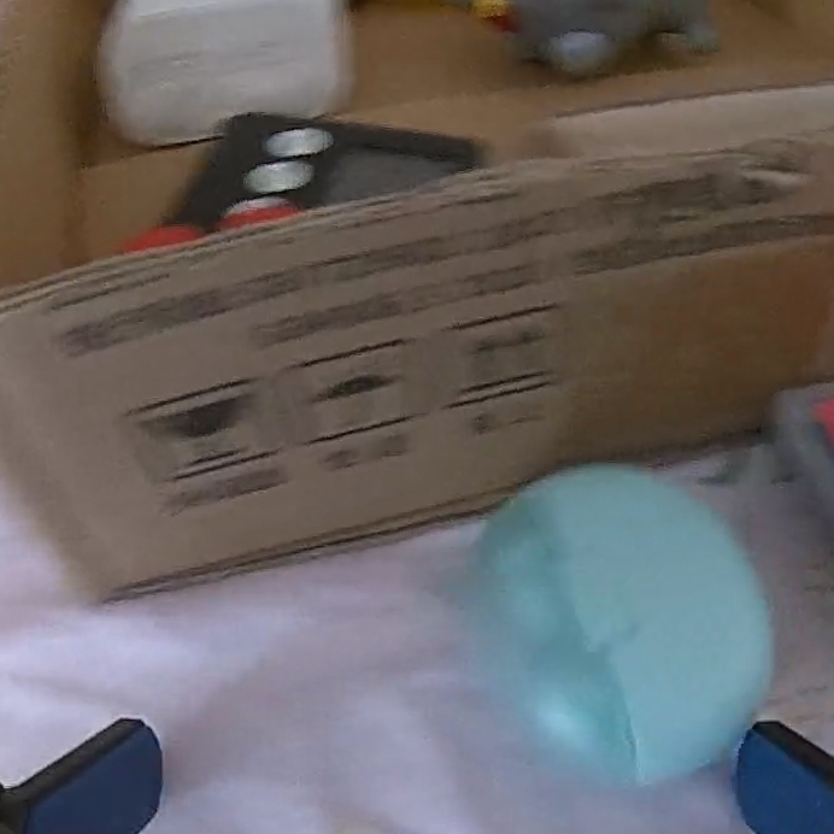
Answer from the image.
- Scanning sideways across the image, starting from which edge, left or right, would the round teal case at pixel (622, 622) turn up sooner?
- Right
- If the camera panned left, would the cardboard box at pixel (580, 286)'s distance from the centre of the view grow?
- Yes
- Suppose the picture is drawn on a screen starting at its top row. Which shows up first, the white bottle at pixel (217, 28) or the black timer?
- The white bottle
